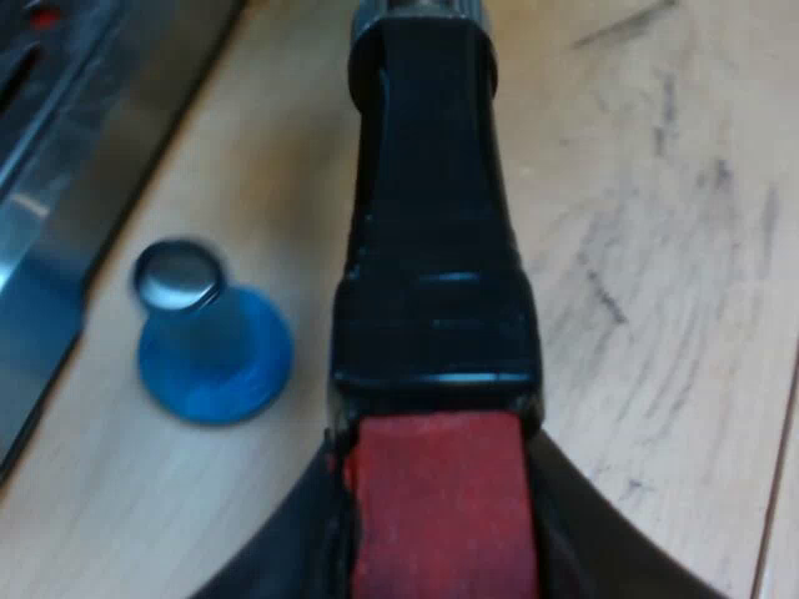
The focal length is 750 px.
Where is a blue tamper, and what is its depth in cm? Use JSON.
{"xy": [211, 330], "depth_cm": 21.2}
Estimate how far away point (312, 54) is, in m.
0.320
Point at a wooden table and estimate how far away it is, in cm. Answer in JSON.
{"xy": [649, 250], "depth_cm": 29.4}
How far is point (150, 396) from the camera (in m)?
0.258
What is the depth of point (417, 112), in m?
0.119
